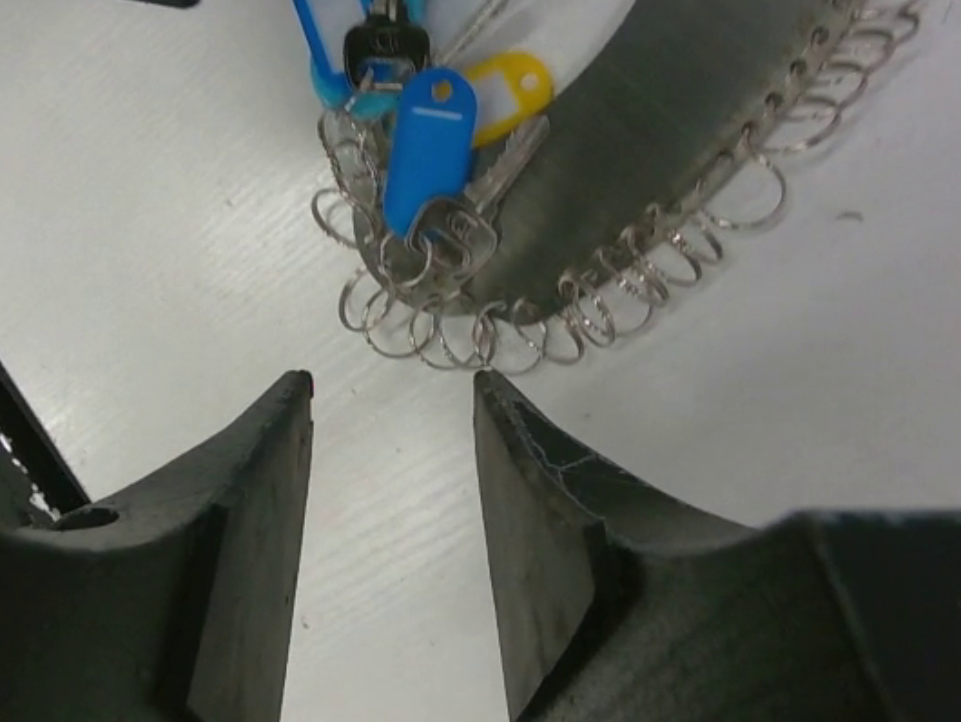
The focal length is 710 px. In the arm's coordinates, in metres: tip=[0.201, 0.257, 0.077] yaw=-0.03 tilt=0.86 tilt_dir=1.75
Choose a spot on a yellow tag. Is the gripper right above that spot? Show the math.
Yellow tag: pixel (514, 82)
Spot straight below the gripper: (445, 346)
Gap right in the picture: about 0.020 m
Gap up in the picture: about 0.078 m
Picture right, in the arm's axes = (cos(yaw), sin(yaw)) = (cos(-0.03), sin(-0.03)) = (1.000, -0.030)
Picture up, in the arm's axes = (-sin(yaw), cos(yaw)) = (0.030, 1.000)
Move = gap right * picture right + gap up * picture up = 0.020 * (1.000, -0.030) + 0.078 * (0.030, 1.000) = (0.022, 0.077) m
New position = tip + move = (0.201, 0.257) + (0.022, 0.077) = (0.223, 0.334) m
Distance to move = sqrt(0.022^2 + 0.077^2) = 0.080 m
Lined up (within 0.02 m)? 0.080 >= 0.02, so no
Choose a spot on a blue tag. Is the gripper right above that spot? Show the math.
Blue tag: pixel (428, 165)
Spot straight below the gripper: (445, 346)
Gap right in the picture: about -0.003 m
Gap up in the picture: about 0.053 m
Picture right, in the arm's axes = (cos(yaw), sin(yaw)) = (cos(-0.03), sin(-0.03)) = (1.000, -0.030)
Picture up, in the arm's axes = (-sin(yaw), cos(yaw)) = (0.030, 1.000)
Move = gap right * picture right + gap up * picture up = -0.003 * (1.000, -0.030) + 0.053 * (0.030, 1.000) = (-0.001, 0.053) m
New position = tip + move = (0.201, 0.257) + (-0.001, 0.053) = (0.200, 0.310) m
Distance to move = sqrt((-0.001)^2 + 0.053^2) = 0.053 m
Lined up (within 0.02 m)? 0.053 >= 0.02, so no
